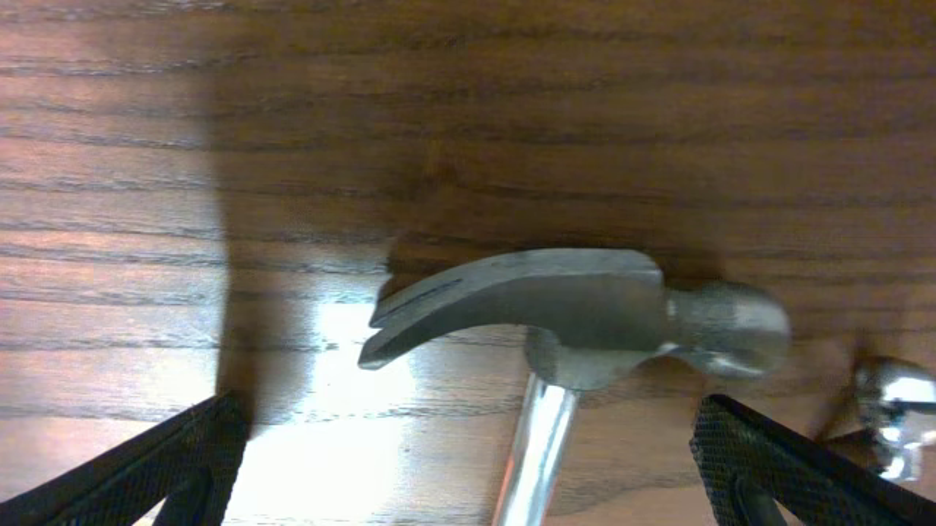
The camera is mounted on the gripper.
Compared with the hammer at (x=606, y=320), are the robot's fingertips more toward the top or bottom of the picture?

The robot's fingertips are nearer the bottom of the picture than the hammer at (x=606, y=320).

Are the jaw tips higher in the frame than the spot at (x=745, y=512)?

Yes.

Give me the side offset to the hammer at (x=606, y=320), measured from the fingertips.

About 0.9 inches right, I think.

